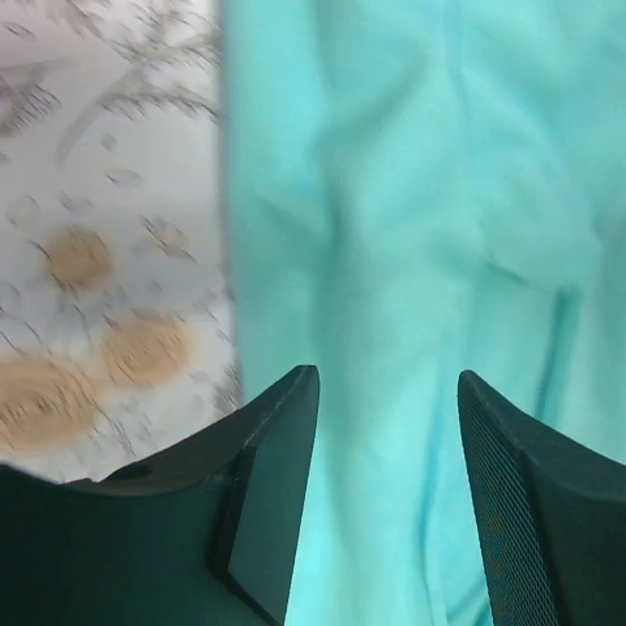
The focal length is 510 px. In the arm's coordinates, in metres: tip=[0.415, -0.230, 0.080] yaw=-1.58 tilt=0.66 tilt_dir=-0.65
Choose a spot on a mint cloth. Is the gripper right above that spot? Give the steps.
Mint cloth: at (472, 183)
Spot straight below the gripper: (322, 313)
Offset right in the image ≈ 0.064 m
Offset up in the image ≈ 0.047 m
Image right, in the arm's axes = (cos(yaw), sin(yaw)) = (cos(-1.58), sin(-1.58)) = (-0.009, -1.000)
Image up, in the arm's axes = (-sin(yaw), cos(yaw)) = (1.000, -0.009)
Move = offset right × image right + offset up × image up = 0.064 × (-0.009, -1.000) + 0.047 × (1.000, -0.009) = (0.046, -0.064) m
New position = tip + move = (0.415, -0.230) + (0.046, -0.064) = (0.461, -0.294) m
Distance to move = √(0.046² + (-0.064)²) = 0.079 m
Lined up (within 0.02 m)? 0.079 ≥ 0.02, so no
